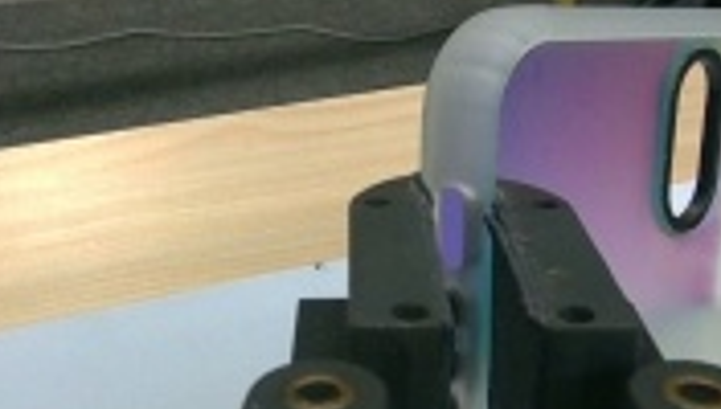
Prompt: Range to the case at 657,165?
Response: ~14.6 cm

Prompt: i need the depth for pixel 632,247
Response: ~15.0 cm

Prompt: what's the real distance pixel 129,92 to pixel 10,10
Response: ~27.7 cm

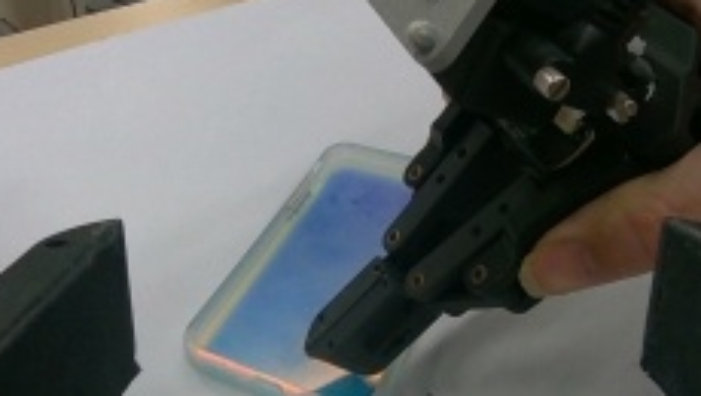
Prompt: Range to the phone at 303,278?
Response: ~27.6 cm

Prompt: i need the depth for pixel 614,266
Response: ~16.0 cm

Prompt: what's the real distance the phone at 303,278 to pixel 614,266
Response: ~14.3 cm

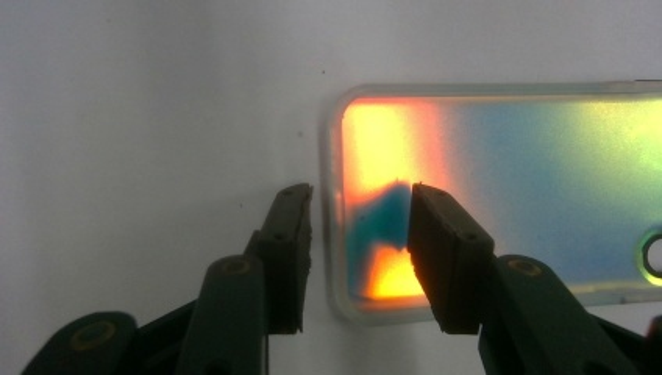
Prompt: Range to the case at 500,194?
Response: ~12.1 cm

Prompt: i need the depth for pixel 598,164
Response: ~12.4 cm

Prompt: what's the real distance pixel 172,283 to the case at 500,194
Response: ~11.7 cm

